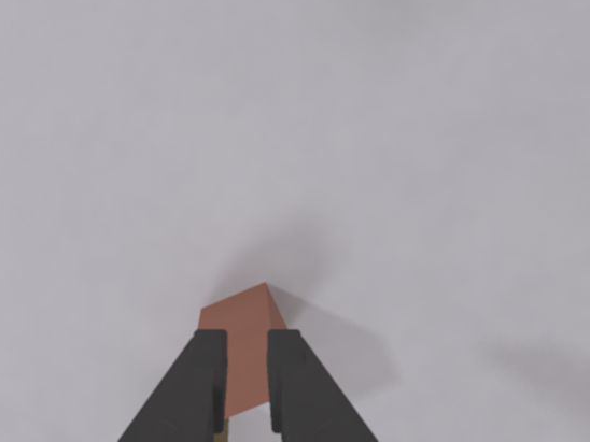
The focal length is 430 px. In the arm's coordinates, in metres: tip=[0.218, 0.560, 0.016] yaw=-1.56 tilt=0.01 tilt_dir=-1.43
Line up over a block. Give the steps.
Block: pixel (244, 343)
Where the gripper would land: (245, 223)
Gap right in the image ≈ 0.000 m
Gap up in the image ≈ -0.034 m
Image right, in the arm's axes = (cos(yaw), sin(yaw)) = (cos(-1.56), sin(-1.56)) = (0.011, -1.000)
Image up, in the arm's axes = (-sin(yaw), cos(yaw)) = (1.000, 0.011)
Move = gap right × image right + gap up × image up = 0.000 × (0.011, -1.000) + (-0.034) × (1.000, 0.011) = (-0.034, 0.000) m
New position = tip + move = (0.218, 0.560) + (-0.034, 0.000) = (0.184, 0.560) m
Length of the move = √((-0.034)² + 0.000²) = 0.034 m
Lined up before the move (within 0.02 m)? 0.034 ≥ 0.02, so no
